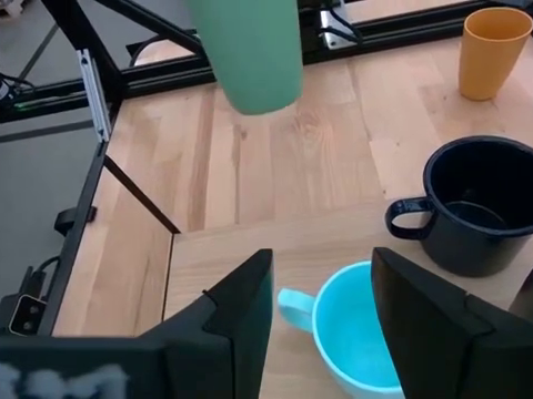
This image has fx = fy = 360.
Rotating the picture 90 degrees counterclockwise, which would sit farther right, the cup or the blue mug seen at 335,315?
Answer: The blue mug.
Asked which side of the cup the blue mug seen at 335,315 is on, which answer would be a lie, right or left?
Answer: Right.
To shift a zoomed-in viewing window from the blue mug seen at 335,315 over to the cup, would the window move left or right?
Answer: Right.
